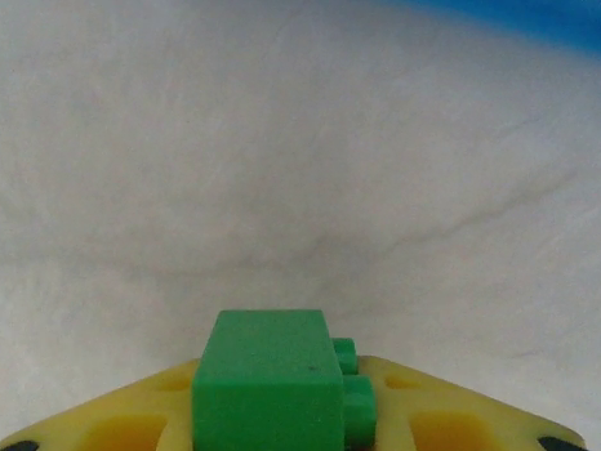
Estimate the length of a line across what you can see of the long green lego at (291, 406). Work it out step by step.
True size: about 2.4 cm
Edge pixels: (192, 406), (374, 406)
Apparent size = 374 - 192 = 182 px
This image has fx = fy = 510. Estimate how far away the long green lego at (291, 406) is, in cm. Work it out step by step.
Depth = focal length * true size / apparent size = 510 * 2.4 / 182 = 6.7 cm
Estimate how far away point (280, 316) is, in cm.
9.4
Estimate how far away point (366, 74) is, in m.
0.117
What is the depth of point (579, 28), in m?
0.116
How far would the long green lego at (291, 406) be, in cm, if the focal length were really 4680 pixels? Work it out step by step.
Depth = focal length * true size / apparent size = 4680 * 2.4 / 182 = 61.7 cm
